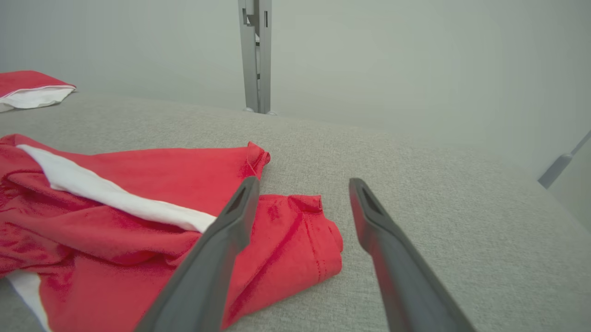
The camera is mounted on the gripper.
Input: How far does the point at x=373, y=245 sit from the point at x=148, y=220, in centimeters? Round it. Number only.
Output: 16
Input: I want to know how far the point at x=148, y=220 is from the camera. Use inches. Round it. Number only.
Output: 6
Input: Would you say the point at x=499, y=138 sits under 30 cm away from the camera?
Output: no
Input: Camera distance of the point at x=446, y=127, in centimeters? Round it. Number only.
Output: 67
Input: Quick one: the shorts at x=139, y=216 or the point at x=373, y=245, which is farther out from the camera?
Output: shorts at x=139, y=216
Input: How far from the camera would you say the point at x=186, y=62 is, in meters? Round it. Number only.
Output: 0.65
